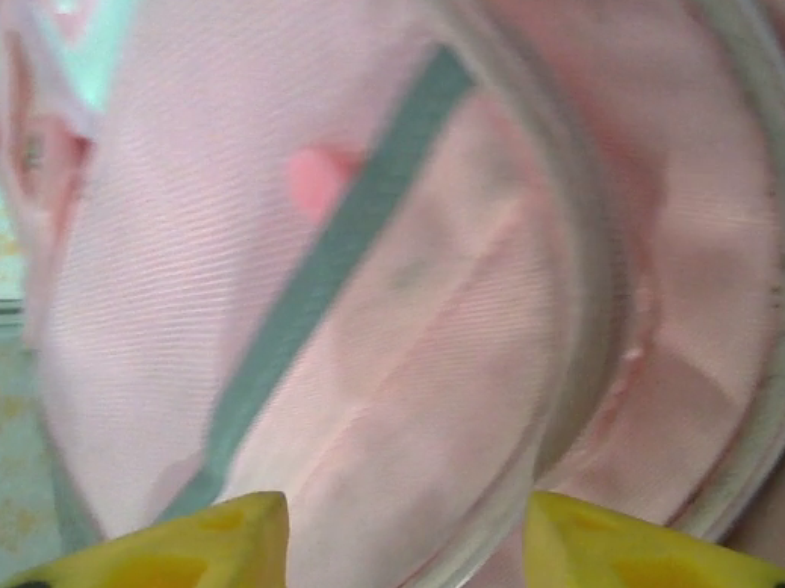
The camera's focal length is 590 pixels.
Fingertips: closer than 0.1 metres to the bag at (409, 235)? Answer: yes
